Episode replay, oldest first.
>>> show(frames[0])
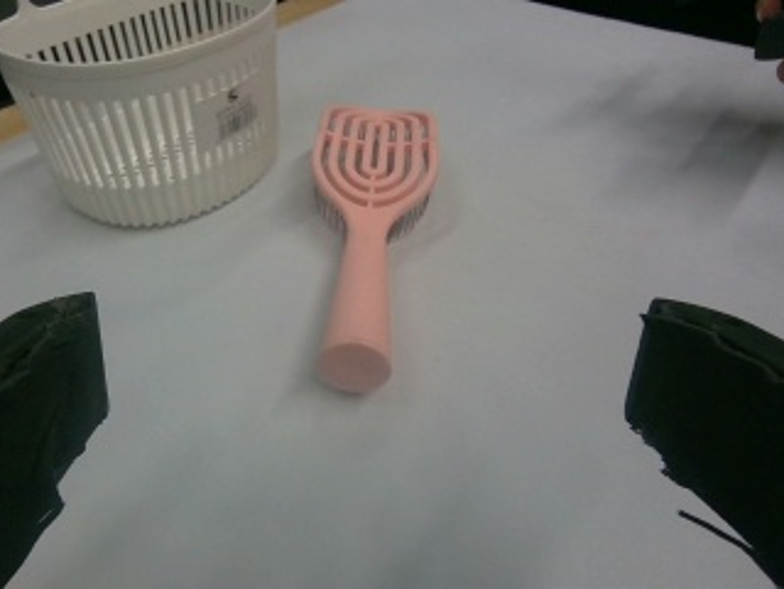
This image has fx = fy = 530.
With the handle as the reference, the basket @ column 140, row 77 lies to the left in the picture.
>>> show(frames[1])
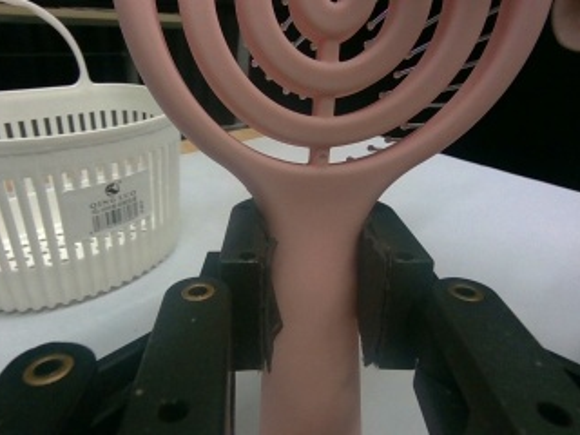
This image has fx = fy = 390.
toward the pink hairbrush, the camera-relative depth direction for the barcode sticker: closer
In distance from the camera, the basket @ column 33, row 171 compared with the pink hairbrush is farther.
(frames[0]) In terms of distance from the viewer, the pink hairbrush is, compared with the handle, farther.
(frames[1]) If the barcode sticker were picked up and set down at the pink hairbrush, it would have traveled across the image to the right.
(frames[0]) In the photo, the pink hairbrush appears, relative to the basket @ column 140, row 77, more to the right.
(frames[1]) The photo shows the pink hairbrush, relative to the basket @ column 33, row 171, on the right.
